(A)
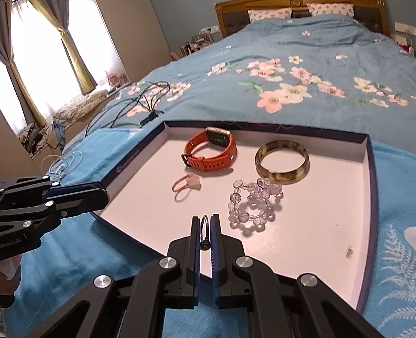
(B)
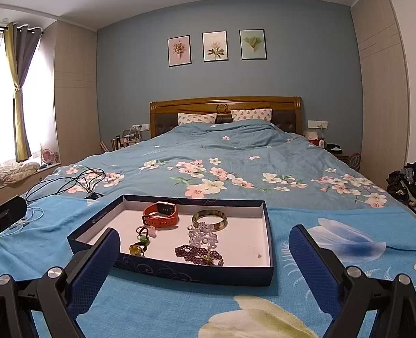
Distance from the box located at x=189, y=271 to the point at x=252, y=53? 8.1 feet
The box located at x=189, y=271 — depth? 0.7 feet
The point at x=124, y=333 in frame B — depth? 0.5 feet
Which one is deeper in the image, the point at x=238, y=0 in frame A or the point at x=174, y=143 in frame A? the point at x=238, y=0 in frame A
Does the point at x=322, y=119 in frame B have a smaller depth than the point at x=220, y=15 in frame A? no
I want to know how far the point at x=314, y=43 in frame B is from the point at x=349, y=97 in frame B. 2.5 feet
